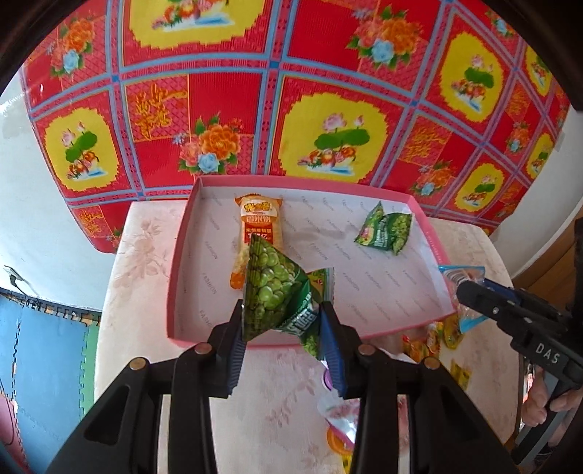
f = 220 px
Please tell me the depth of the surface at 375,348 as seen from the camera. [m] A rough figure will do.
0.08 meters

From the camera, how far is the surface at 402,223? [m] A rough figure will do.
0.23 meters

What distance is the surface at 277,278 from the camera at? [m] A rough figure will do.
0.11 meters

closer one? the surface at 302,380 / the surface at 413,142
The surface at 302,380

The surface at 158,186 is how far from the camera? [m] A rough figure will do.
0.23 meters

